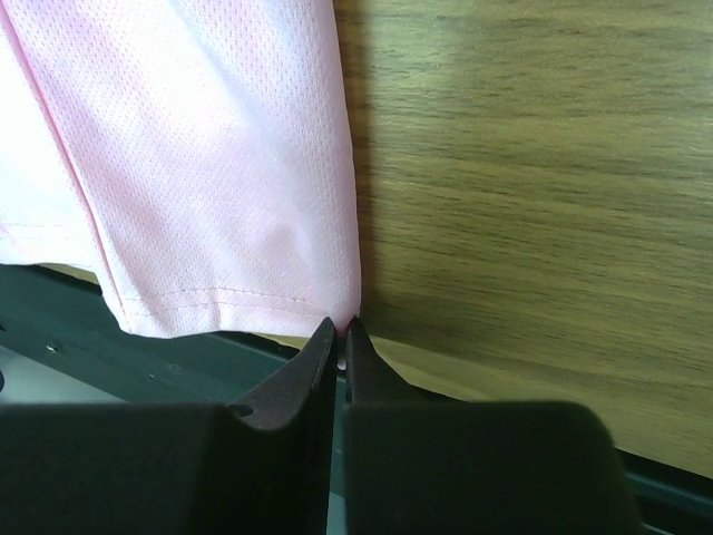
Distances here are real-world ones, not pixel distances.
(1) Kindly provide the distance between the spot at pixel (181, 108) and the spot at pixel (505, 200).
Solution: 8.4 centimetres
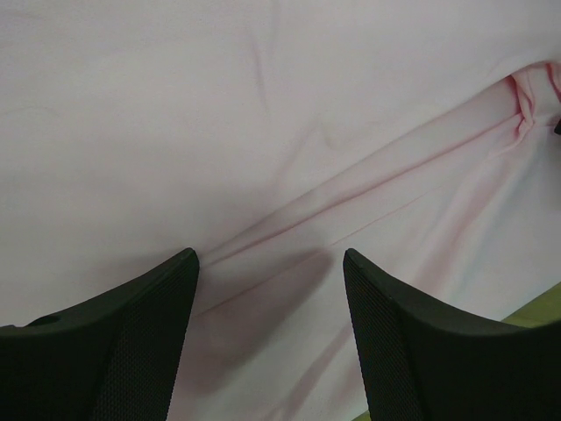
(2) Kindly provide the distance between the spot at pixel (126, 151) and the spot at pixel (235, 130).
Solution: 4.8 centimetres
